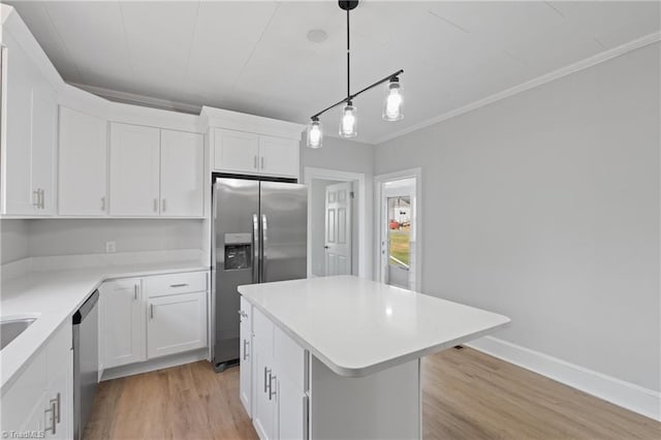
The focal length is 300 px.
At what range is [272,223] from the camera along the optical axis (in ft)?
9.85

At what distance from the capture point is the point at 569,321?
2502 mm

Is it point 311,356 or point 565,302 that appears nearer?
point 311,356

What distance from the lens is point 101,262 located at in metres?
2.91

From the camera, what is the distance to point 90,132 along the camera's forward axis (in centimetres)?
258

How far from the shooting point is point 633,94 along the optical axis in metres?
2.18

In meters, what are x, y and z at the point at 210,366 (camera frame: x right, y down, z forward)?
(-1.11, 1.35, 2.82)

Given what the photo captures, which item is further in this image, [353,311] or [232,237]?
[232,237]

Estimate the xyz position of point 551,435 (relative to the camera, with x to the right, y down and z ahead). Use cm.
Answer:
(138, 135, 191)

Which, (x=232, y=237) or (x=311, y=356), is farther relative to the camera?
(x=232, y=237)

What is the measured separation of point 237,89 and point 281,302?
83.2 inches

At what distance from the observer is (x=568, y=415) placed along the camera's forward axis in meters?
2.10

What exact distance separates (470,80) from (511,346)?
8.17 ft

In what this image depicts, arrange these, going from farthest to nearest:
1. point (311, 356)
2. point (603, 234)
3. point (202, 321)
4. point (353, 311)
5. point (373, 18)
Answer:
point (202, 321), point (603, 234), point (373, 18), point (353, 311), point (311, 356)

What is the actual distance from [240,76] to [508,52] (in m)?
2.12

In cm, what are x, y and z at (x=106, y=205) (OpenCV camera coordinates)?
(-197, -13, 269)

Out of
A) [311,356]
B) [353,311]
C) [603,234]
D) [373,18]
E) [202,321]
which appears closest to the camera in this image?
[311,356]

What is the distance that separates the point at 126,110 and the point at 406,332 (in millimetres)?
2964

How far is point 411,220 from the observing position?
5.43 m

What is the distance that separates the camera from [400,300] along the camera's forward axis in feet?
5.76

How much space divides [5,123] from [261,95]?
6.16ft

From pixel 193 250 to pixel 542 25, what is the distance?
11.6ft

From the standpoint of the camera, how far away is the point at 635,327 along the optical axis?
2.16 metres
